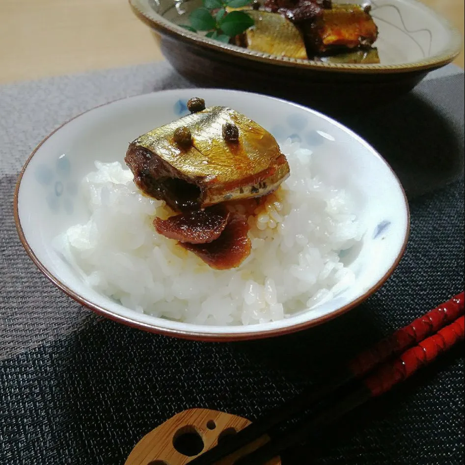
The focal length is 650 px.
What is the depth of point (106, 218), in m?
0.20
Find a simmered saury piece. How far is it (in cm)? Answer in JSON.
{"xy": [207, 159], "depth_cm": 18.7}
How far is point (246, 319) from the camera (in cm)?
18.9
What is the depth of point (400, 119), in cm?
31.1
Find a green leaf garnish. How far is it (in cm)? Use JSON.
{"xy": [235, 23], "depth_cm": 27.6}
